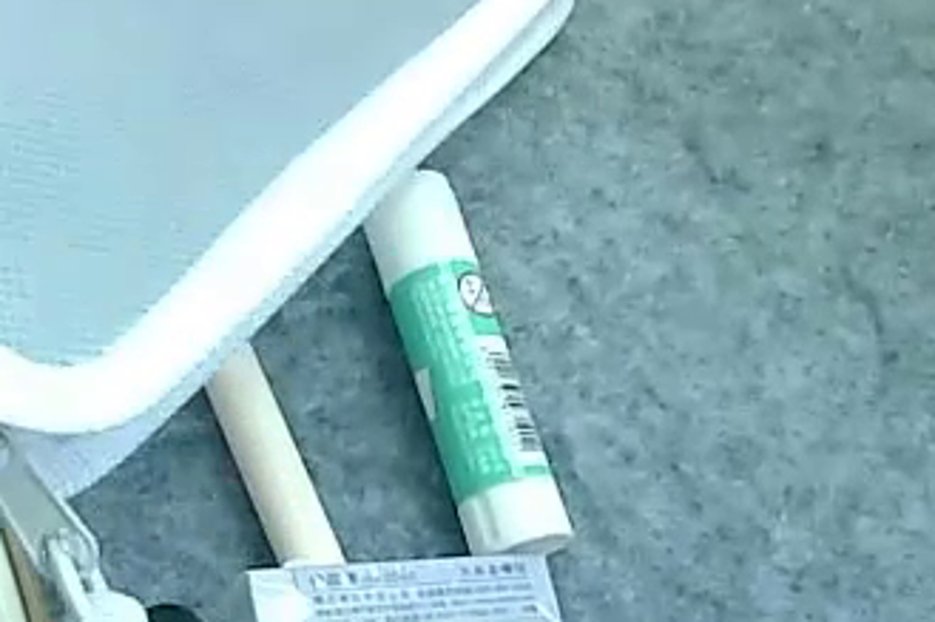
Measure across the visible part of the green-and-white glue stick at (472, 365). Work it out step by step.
Real size: about 1.9 cm
Edge pixels: (417, 384), (509, 353)
Size in the image = sqrt((509 - 417)^2 + (384 - 353)^2) = 97 px
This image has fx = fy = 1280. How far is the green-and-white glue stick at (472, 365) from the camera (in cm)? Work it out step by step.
Depth = focal length * real size / size in the image = 1280 * 1.9 / 97 = 25.1 cm
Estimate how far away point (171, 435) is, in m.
0.257
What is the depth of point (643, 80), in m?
0.288
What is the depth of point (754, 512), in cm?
26.2
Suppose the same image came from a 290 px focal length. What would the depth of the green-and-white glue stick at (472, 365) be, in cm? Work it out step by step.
Depth = focal length * real size / size in the image = 290 * 1.9 / 97 = 5.7 cm
